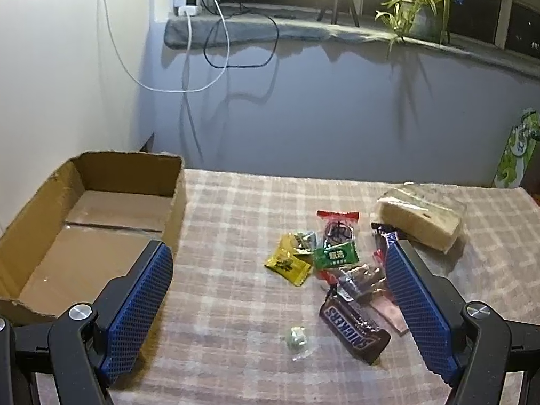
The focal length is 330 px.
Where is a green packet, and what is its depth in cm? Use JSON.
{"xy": [337, 255], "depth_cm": 33.7}
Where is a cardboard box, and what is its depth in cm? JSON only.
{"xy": [88, 222], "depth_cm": 36.0}
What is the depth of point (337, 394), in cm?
21.2
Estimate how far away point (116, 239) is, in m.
0.34
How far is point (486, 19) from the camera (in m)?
1.45
